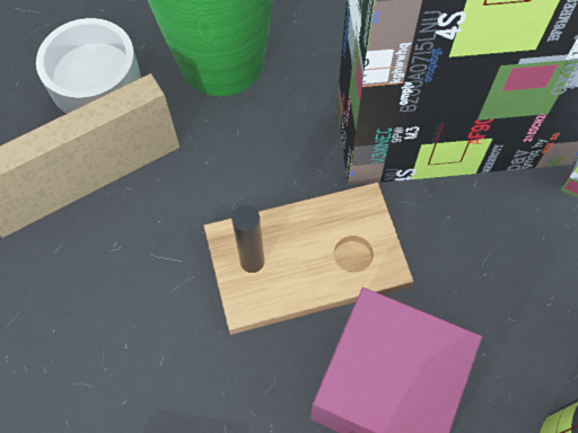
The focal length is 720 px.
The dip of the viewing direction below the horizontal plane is 66°.
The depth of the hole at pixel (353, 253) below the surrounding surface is 1 centimetre.
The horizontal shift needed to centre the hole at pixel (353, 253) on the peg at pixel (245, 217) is 7 centimetres.
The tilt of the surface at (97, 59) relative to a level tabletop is 0°.
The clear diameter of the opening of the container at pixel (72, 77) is 6 centimetres.
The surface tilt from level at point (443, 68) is 90°.
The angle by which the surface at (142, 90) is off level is 0°.
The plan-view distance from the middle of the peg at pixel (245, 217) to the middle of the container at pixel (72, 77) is 19 centimetres.
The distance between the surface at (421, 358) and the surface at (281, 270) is 11 centimetres.
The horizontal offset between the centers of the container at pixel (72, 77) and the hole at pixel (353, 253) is 23 centimetres.
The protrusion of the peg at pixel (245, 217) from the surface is 7 centimetres.
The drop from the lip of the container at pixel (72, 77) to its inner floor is 2 centimetres.
